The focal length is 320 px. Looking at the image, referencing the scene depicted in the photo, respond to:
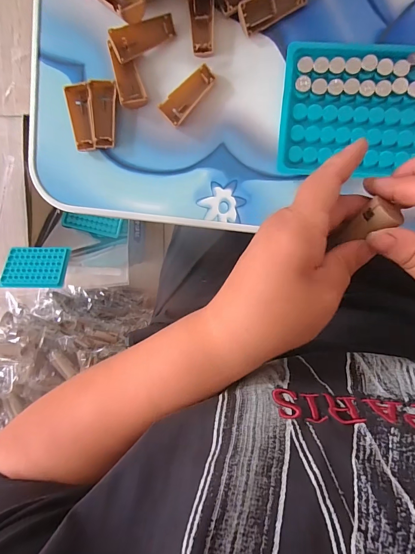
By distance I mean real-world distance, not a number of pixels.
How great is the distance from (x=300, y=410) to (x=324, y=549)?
0.06 metres

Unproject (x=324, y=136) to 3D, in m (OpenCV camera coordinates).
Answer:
(0.091, -0.109, 0.248)

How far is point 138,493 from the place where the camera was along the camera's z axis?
0.511 ft

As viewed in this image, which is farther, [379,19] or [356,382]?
[379,19]

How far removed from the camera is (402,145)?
0.24 metres

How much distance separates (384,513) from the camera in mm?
135

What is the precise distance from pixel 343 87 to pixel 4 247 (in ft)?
2.28

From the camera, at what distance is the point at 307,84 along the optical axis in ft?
0.78

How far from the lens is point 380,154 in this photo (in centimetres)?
24.7

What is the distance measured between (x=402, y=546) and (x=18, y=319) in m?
0.61

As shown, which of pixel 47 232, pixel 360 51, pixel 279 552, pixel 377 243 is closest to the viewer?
pixel 279 552

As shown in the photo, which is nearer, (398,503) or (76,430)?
(398,503)

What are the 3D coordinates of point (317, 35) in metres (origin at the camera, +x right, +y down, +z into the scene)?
(0.085, -0.186, 0.246)

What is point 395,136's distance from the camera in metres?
0.24

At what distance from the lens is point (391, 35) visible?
0.24 m

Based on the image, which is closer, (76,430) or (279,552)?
(279,552)

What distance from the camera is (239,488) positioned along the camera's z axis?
5.60 inches

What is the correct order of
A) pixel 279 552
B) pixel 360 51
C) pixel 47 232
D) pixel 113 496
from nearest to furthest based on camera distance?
1. pixel 279 552
2. pixel 113 496
3. pixel 360 51
4. pixel 47 232

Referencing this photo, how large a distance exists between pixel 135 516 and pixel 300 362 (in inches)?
5.22

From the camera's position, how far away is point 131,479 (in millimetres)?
161

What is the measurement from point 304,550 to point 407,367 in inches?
5.14

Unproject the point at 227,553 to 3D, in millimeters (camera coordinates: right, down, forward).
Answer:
(8, 110, 127)

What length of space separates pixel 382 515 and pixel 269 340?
0.290 ft
